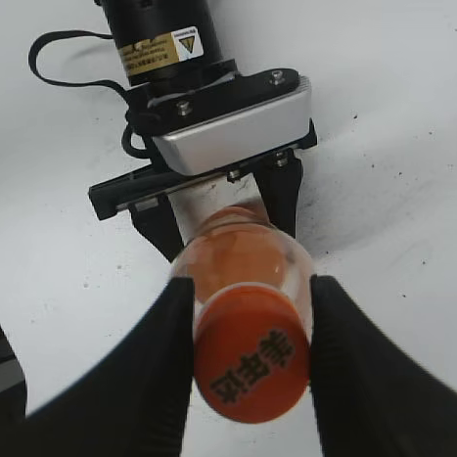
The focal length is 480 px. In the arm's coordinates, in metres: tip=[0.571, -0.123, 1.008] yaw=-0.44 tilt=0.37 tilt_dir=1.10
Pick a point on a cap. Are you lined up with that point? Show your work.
Cap: at (253, 364)
Where the gripper would land: (254, 317)
Error right in the picture ~ 0.000 m
Error up in the picture ~ -0.007 m
Picture right, in the arm's axes = (cos(yaw), sin(yaw)) = (cos(-0.44), sin(-0.44)) = (0.905, -0.426)
Picture up, in the arm's axes = (-sin(yaw), cos(yaw)) = (0.426, 0.905)
Move = error right * picture right + error up * picture up = 0.000 * (0.905, -0.426) + (-0.007) * (0.426, 0.905) = (-0.003, -0.006) m
Goal = tip + move = (0.571, -0.123) + (-0.003, -0.006) = (0.568, -0.129) m
Distance to move = sqrt((-0.003)**2 + (-0.006)**2) = 0.007 m
Lined up (within 0.02 m)? 0.007 < 0.02, so yes
